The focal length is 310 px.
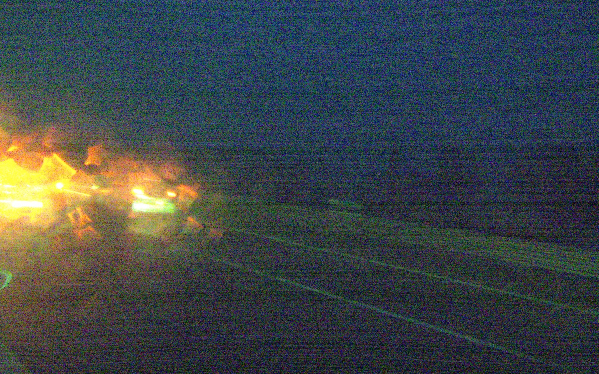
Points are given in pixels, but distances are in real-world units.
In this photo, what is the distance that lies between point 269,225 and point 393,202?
6.43 metres

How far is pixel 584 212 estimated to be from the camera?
167ft

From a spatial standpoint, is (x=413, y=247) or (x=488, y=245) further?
(x=413, y=247)

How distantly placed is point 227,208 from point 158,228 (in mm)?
6727

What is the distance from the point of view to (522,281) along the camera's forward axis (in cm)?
908

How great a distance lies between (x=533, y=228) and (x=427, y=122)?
13.3 metres

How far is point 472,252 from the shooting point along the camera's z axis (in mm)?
10197

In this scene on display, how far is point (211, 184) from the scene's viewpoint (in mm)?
22278

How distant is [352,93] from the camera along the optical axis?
3.87ft

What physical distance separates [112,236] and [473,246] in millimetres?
10570

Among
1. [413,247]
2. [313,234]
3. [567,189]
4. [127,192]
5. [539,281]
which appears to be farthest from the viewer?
[567,189]

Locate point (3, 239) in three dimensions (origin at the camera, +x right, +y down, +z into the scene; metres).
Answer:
(-5.49, 0.79, 5.69)

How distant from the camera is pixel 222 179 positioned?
879 inches

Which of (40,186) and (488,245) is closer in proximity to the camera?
(40,186)

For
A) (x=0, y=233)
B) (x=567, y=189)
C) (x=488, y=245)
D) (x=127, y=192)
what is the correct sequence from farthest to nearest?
(x=567, y=189), (x=127, y=192), (x=488, y=245), (x=0, y=233)

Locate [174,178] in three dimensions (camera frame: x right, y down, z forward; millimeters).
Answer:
(-4453, -560, 10817)

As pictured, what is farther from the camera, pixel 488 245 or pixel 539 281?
pixel 488 245

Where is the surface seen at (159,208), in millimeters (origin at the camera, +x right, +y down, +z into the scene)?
(-4643, 432, 10093)

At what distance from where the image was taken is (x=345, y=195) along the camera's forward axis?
1260 centimetres

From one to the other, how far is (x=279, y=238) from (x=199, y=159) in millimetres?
13926

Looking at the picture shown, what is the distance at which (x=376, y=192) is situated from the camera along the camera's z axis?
16001 millimetres

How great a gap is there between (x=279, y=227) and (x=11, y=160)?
9.37m

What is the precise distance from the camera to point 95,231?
293 inches
